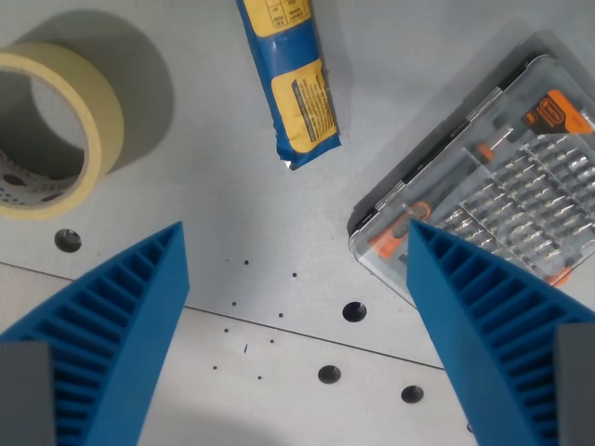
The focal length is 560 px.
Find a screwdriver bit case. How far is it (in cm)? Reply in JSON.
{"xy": [492, 177], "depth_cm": 35.9}
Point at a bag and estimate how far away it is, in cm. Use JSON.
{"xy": [290, 79], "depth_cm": 32.0}
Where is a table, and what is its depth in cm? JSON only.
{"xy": [232, 214], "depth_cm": 38.7}
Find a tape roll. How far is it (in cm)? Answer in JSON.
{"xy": [56, 129], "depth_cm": 35.9}
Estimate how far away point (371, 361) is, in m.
0.439
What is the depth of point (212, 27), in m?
0.336
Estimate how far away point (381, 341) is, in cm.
43.3
